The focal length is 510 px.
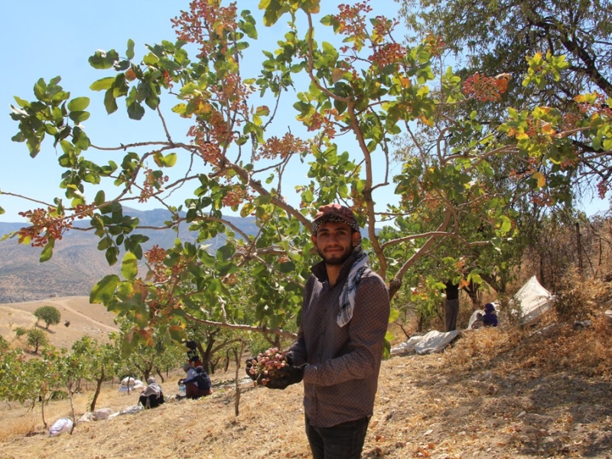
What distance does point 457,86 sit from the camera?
3476 millimetres

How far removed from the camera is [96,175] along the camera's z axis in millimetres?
2532

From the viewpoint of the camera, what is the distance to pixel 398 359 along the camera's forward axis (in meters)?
8.94

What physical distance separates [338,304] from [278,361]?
32 centimetres

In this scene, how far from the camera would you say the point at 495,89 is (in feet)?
11.0

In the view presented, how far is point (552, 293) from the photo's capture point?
821 centimetres

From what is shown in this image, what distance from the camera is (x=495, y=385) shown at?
5.49m

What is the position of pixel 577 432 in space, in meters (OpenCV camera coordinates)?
(1.99, 1.49, 3.75)

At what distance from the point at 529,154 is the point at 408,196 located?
73 cm

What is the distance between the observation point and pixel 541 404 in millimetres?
4668

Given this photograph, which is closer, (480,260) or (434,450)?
(434,450)

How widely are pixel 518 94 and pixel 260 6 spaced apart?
5537 millimetres

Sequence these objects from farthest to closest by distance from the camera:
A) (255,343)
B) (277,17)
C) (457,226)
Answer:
(255,343), (457,226), (277,17)

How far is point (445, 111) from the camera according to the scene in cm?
454

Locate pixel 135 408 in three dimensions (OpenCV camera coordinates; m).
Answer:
(-4.05, 4.25, 12.00)

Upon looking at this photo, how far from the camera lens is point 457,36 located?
7093mm

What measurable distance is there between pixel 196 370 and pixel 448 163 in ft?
31.5

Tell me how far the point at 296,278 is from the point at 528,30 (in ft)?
19.4

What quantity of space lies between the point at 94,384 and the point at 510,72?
38.2 metres

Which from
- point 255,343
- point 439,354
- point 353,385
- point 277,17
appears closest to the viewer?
point 353,385

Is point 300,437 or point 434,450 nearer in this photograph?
point 434,450

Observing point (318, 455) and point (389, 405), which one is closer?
point (318, 455)

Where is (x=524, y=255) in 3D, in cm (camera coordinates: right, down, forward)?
(488, 59, 1143)
